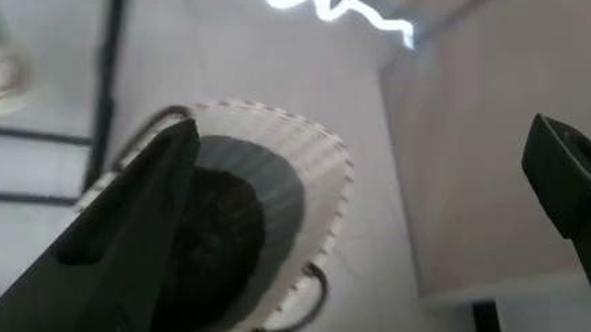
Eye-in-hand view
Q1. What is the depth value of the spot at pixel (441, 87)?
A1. approximately 123.3 centimeters

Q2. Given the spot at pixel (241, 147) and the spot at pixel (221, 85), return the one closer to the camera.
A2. the spot at pixel (241, 147)

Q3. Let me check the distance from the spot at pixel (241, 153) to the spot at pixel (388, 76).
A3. approximately 77.1 centimeters

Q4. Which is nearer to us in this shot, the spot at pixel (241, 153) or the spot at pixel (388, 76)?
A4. the spot at pixel (241, 153)

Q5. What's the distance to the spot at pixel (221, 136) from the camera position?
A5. approximately 81.9 centimeters

